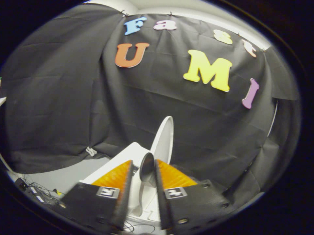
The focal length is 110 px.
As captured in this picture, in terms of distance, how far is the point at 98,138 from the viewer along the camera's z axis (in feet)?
4.254

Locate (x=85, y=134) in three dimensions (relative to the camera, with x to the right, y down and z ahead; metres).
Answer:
(-0.941, 0.263, 1.154)

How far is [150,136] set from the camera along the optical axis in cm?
107.8

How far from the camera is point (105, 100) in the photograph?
3.667 feet

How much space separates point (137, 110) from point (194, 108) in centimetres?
54.2

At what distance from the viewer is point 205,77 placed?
0.750 meters

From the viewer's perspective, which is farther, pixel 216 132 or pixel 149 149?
pixel 149 149

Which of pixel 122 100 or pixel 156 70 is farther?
pixel 122 100

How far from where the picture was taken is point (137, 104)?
101.8 centimetres

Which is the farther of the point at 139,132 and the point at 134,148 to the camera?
the point at 139,132

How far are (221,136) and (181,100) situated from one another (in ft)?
1.830

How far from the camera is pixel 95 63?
2.728ft

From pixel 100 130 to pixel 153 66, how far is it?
1.094 metres

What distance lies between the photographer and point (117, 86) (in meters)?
1.003

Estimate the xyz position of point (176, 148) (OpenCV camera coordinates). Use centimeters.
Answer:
(20.5, 36.8, 102.5)

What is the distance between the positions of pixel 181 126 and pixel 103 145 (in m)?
1.180

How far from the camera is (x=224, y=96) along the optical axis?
751 mm
